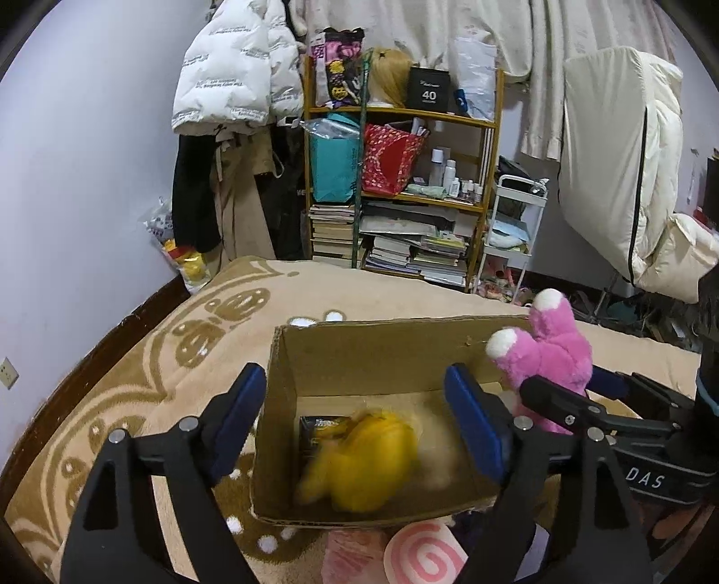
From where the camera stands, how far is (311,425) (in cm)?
22.5

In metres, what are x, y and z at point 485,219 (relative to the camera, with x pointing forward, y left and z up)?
(0.924, -0.481, 0.274)

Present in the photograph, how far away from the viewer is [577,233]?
103.0 cm

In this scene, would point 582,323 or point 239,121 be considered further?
point 239,121

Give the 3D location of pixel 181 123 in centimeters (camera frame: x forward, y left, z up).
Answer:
(53.4, 47.1, 46.1)

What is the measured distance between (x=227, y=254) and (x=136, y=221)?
430 mm

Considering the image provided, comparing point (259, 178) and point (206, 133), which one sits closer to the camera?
point (206, 133)

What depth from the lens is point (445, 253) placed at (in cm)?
105.5

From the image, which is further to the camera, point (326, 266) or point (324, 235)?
point (324, 235)

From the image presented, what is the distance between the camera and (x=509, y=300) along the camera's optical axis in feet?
3.435

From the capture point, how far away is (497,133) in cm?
73.4

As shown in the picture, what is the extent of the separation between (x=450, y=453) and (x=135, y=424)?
35.8cm

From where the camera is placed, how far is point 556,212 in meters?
1.026

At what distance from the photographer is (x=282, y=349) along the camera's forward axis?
0.690ft

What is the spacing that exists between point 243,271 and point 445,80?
35.15 inches

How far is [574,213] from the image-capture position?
74.9cm

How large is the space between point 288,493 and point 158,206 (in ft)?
3.766

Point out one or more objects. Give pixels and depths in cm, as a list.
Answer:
- blonde wig (391,74): 74.6 cm
- teal bag (334,165): 90.0 cm
- blurred yellow toy (368,462): 17.1 cm
- red patterned bag (391,157): 89.0 cm
- white puffer jacket (233,72): 53.1 cm
